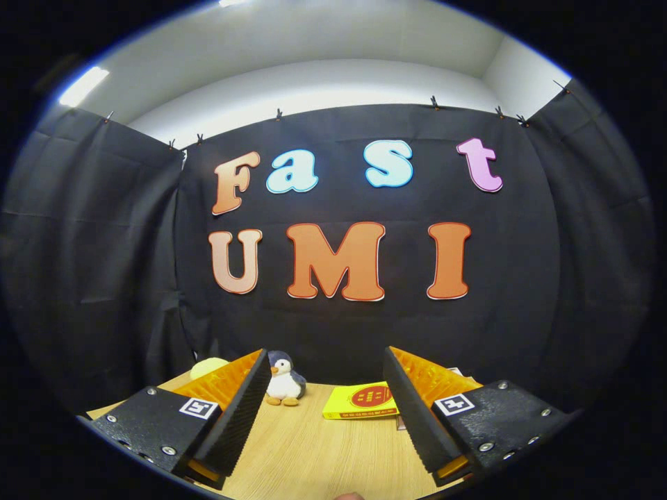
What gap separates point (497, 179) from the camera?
2.420 feet

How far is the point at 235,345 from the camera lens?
97.1 cm

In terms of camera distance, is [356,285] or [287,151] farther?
[287,151]

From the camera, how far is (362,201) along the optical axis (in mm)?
850

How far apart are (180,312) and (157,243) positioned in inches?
17.86

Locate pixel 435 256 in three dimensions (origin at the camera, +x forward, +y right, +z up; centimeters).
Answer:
(76.7, 36.8, -2.4)

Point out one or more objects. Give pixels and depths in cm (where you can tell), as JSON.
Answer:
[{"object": "yellow packet", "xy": [363, 401], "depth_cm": 50.7}, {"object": "table", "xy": [318, 452]}]

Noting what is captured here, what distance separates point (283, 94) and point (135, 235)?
1281mm

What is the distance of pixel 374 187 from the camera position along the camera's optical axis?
2.769 ft

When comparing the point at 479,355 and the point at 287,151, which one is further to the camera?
the point at 287,151

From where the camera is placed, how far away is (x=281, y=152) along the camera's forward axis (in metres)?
0.97

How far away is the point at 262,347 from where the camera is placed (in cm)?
90.0

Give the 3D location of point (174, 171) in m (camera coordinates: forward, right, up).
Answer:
(1.105, -1.001, 0.591)

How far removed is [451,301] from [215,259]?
3.442 feet

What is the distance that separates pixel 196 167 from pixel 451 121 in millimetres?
1412

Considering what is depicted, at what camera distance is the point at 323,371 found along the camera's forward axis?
0.82m

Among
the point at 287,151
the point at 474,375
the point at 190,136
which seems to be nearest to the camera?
the point at 474,375

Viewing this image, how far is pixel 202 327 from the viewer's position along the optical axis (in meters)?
1.03
